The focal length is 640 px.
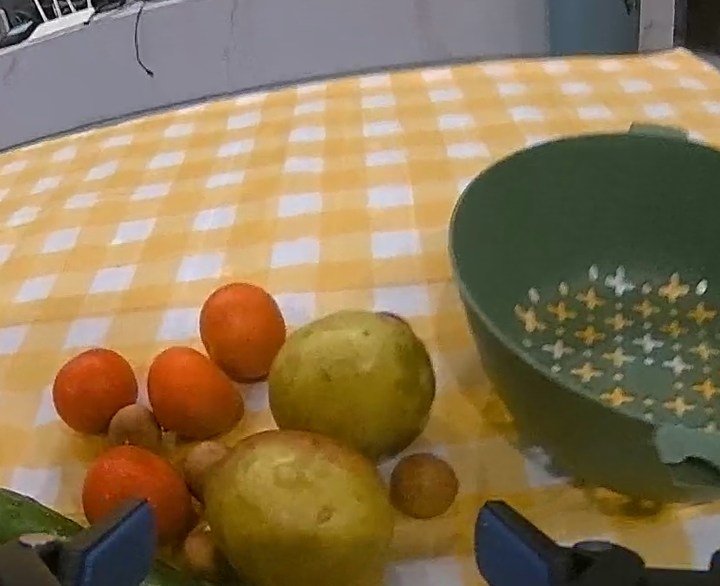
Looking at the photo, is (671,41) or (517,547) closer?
(517,547)

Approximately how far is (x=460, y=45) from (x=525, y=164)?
62.96 inches

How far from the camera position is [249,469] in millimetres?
213

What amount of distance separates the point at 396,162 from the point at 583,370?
0.24 metres

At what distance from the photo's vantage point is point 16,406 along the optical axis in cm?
33.4

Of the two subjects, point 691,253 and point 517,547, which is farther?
point 691,253

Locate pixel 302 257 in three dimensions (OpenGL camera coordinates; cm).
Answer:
(-3.6, 2.2, -40.8)

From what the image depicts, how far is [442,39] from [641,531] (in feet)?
5.67

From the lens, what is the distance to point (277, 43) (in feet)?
5.69

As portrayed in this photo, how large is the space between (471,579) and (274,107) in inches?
19.33

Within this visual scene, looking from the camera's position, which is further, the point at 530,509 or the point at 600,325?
the point at 600,325

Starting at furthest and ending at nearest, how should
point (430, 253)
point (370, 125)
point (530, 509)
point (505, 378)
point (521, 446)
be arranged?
point (370, 125) > point (430, 253) > point (521, 446) > point (530, 509) > point (505, 378)

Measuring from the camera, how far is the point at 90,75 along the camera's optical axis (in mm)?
1723

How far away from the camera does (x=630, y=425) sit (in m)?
0.18

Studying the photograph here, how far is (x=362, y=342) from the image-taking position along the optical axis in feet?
0.83

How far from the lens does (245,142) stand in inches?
21.87

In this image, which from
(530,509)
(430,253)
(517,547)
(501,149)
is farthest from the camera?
(501,149)

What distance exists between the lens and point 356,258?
40.1cm

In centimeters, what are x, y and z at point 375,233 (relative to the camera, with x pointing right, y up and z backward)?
(1.0, 3.9, -41.9)

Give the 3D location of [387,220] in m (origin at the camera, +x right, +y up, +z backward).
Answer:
(0.018, 0.048, -0.429)

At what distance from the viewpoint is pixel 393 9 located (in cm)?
169.3

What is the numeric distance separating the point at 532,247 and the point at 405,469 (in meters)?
0.14

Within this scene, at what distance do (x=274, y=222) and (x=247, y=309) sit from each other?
0.14 metres
